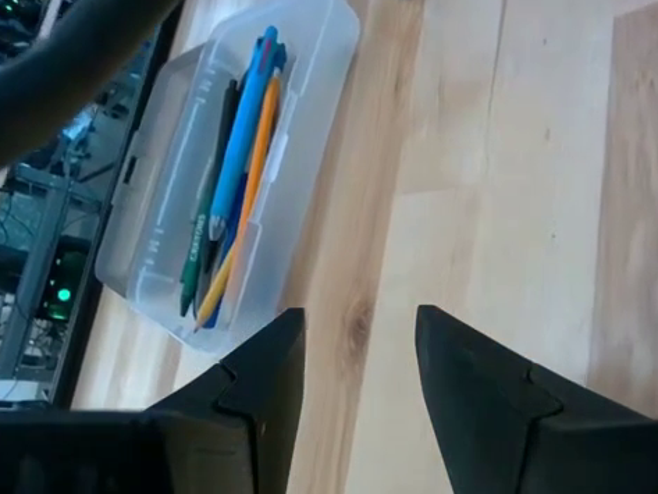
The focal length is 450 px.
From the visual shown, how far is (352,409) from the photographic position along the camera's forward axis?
7.63 inches

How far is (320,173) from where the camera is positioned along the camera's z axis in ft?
0.839

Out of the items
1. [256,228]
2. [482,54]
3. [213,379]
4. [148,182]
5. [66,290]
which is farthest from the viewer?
[66,290]

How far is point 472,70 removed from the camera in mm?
197

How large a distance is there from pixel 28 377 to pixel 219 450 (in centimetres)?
314.0

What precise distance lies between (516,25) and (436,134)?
5.3 centimetres

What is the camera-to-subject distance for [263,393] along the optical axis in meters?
0.064

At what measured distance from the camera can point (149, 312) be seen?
0.291m

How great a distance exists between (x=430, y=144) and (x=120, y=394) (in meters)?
0.337

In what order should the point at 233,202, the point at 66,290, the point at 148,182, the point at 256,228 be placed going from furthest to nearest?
the point at 66,290, the point at 148,182, the point at 233,202, the point at 256,228

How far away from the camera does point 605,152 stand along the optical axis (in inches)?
5.78

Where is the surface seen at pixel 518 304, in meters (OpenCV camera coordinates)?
(0.064, 0.019, 0.154)

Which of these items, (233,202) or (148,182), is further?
(148,182)

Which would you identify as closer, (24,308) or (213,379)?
(213,379)

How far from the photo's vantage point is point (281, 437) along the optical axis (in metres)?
0.077

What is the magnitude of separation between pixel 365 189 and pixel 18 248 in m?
3.139

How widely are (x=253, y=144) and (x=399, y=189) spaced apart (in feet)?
0.396

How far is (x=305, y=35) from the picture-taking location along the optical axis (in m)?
0.292

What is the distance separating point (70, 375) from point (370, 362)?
1.357 ft

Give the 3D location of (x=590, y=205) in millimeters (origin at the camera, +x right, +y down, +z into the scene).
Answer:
(84, -13, 146)

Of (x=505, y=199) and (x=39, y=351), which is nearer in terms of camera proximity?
(x=505, y=199)

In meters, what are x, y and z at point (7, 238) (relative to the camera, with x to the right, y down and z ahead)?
(-1.957, -0.051, 2.684)

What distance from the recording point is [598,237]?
14.2 centimetres
